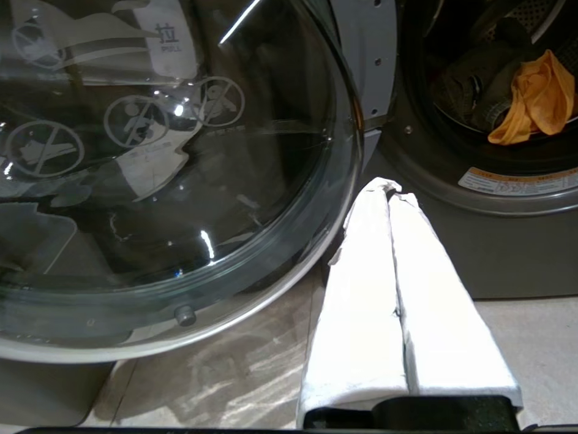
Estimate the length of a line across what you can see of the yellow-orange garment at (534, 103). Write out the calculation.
Physical span ~ 16.3 cm
Edge pixels: (497, 143), (566, 70)
Apparent span = sqrt((566 - 497)**2 + (143 - 70)**2) = 100 px
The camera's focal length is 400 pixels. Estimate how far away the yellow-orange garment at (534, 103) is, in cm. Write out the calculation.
Distance = focal length * physical span / apparent span = 400 * 16.3 / 100 = 65.2 cm
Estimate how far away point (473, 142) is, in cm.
68.8
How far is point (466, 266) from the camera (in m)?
0.800
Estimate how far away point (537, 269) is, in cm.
81.5
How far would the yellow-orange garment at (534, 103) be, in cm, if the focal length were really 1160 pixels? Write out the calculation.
Distance = focal length * physical span / apparent span = 1160 * 16.3 / 100 = 189.1 cm
